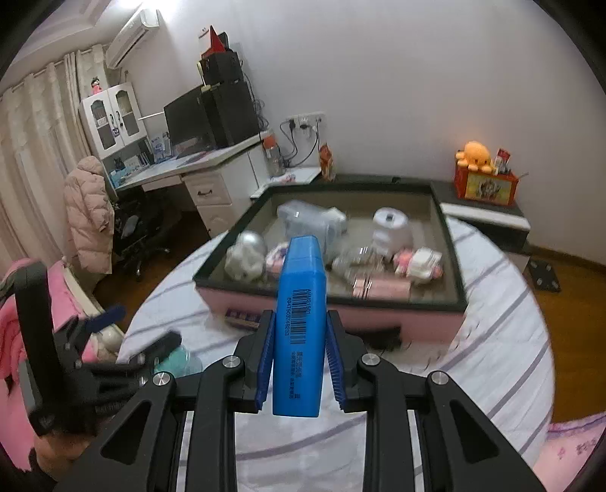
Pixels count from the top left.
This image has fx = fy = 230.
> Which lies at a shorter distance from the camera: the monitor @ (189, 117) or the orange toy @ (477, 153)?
The orange toy is closest.
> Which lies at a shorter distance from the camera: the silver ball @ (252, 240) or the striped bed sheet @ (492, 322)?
The striped bed sheet is closest.
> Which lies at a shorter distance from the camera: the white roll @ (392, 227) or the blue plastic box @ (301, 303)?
The blue plastic box is closest.
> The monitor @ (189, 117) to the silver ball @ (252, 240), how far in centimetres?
Roughly 153.1 cm in a straight line.
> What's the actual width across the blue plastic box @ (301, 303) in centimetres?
2.4 cm, roughly.
